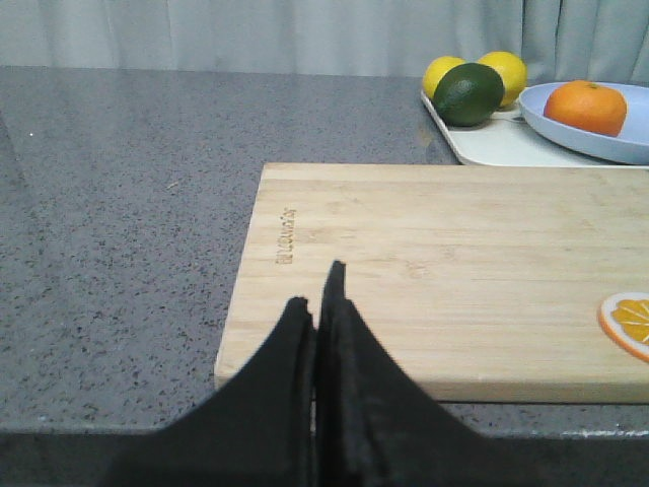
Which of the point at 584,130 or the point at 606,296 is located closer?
the point at 606,296

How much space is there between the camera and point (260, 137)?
529mm

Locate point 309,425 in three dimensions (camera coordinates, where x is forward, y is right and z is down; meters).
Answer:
(0.088, -0.003, 0.036)

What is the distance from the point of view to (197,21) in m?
0.729

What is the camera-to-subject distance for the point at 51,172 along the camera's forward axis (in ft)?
1.443

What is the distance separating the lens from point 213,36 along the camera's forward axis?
2.427ft

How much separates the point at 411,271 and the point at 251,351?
4.30 inches

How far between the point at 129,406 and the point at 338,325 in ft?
0.536

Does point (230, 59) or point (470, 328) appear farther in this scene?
point (230, 59)

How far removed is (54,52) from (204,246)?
59.0 cm

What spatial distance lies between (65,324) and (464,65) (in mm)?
466

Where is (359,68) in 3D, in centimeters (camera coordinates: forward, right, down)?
(77.0, 5.3, -23.5)

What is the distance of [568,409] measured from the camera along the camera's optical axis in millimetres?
230

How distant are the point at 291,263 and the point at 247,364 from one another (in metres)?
0.211

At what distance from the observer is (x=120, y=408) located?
0.224 metres

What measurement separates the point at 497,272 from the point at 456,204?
3.37 inches

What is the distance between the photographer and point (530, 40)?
2.441 feet

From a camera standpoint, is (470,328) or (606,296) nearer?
(470,328)

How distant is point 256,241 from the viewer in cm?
31.7

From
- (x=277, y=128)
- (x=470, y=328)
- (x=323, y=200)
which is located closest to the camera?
(x=470, y=328)

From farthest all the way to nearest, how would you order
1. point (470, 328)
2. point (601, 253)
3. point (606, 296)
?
point (601, 253) → point (606, 296) → point (470, 328)

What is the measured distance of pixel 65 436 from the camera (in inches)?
8.49

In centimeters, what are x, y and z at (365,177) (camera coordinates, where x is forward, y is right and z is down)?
(40.8, 3.3, -3.6)
